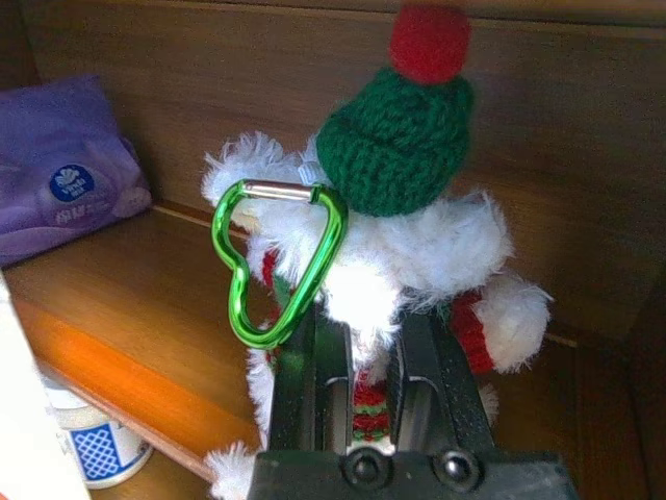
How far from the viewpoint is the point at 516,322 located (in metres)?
0.090

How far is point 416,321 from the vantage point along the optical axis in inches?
3.35

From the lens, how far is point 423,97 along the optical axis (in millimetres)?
74

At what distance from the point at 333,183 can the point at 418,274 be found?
26 mm

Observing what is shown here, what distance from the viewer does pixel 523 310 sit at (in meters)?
0.090

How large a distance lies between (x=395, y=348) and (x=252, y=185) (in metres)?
0.046

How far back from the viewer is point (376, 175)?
0.078 m

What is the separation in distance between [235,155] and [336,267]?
0.047 metres

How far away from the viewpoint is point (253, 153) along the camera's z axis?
0.357 ft

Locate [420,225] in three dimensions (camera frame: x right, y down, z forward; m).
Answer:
(0.019, -0.005, 0.085)

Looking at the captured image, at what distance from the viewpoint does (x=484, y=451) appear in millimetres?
62

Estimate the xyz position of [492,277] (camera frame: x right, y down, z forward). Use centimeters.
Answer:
(3.8, 0.6, 9.3)

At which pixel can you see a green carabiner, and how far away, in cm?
(273, 261), 9.6 cm

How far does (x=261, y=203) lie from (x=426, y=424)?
2.37 inches

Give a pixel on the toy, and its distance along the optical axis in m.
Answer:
(401, 240), 0.085 m

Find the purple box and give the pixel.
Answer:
[66,168]

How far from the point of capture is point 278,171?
9.9 centimetres
